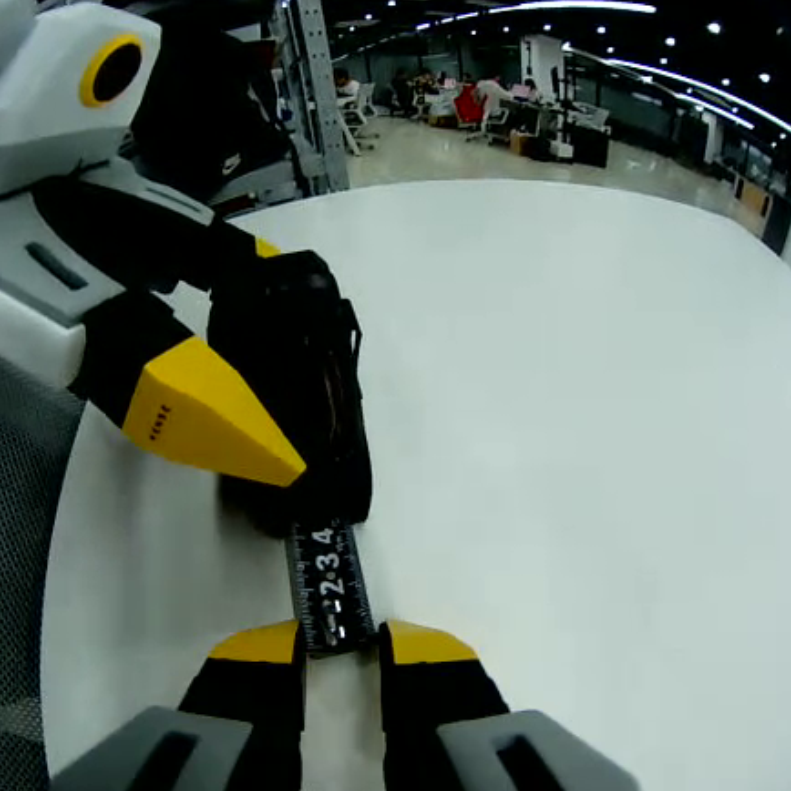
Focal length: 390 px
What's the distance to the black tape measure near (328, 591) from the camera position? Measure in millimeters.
approximately 121 millimeters
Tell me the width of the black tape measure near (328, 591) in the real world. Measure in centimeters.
approximately 2.4 centimeters
